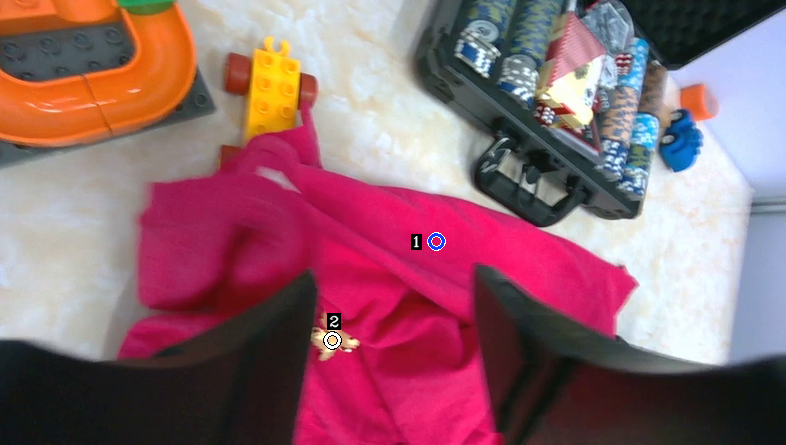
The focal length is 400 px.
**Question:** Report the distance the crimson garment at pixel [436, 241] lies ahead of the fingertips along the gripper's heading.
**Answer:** Roughly 126 millimetres ahead of the tips.

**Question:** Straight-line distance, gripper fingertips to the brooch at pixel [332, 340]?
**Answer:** 185 millimetres in a straight line.

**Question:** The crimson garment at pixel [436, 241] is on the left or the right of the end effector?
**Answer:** The crimson garment at pixel [436, 241]? right.

